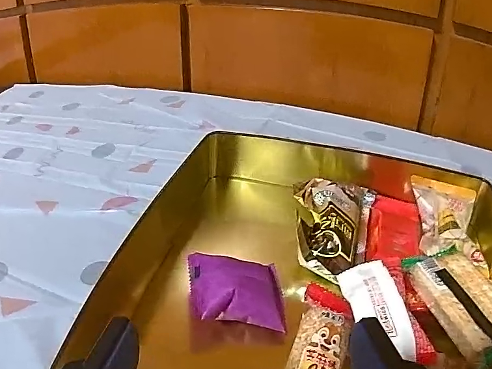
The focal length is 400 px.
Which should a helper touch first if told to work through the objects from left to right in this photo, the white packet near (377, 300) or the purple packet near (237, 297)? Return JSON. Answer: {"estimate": "the purple packet"}
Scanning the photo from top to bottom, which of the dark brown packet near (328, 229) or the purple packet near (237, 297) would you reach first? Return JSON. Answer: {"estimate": "the dark brown packet"}
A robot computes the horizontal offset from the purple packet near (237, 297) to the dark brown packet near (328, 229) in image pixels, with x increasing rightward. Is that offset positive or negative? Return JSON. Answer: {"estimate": "positive"}
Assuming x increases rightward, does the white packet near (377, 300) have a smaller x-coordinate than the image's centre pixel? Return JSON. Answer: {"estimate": "no"}
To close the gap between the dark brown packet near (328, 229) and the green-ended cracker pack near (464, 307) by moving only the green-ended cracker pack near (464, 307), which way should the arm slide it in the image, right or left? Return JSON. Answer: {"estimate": "left"}
